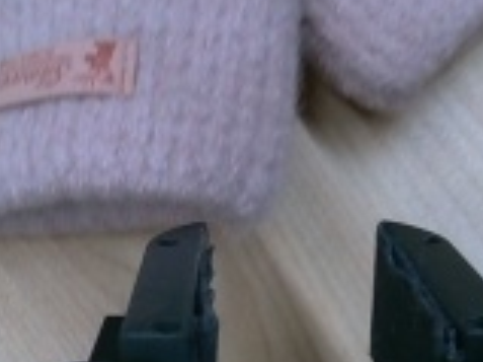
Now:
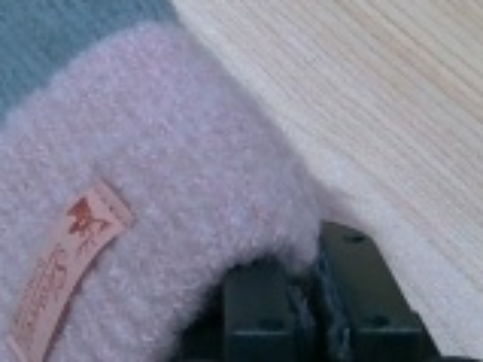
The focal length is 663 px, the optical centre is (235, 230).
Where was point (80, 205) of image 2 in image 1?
moved
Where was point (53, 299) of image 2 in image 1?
moved
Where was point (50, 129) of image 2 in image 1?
moved
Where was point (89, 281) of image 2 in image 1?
moved
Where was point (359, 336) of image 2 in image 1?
on the gripper
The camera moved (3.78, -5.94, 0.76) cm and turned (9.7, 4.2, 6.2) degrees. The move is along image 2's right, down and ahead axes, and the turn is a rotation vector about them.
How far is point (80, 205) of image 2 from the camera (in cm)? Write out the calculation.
Match in image 1: it moved, so can't triangulate
Depth by eye: about 10.1 cm
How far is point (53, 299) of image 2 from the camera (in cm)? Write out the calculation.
Match in image 1: it moved, so can't triangulate
Depth by eye: about 9.7 cm
